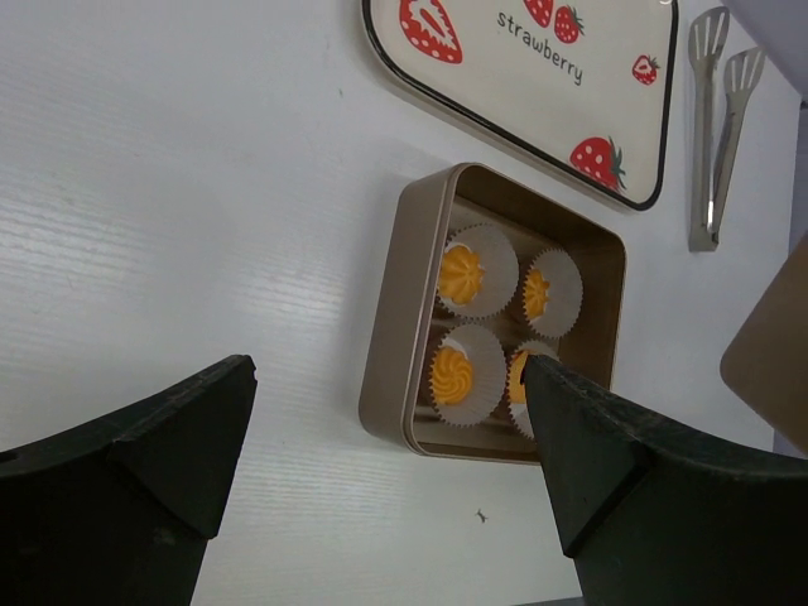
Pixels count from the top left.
Query: left/right distance from the fingertips to the strawberry tray located at [568, 78]
Give it in cm.
Result: 15.3 centimeters to the right
Query: Would the gripper have to move left or right to meet the orange-yellow cookie located at [461, 272]?
Result: right
Query: Compute the distance along the gripper's forward axis from the finger tips to the strawberry tray located at [568, 78]. Give it in cm.
Result: 35.9 centimeters
Query: Along the gripper's forward direction, how far do the fingertips have left to the orange-yellow cookie located at [461, 272] (cm)?
Result: 16.3 centimeters
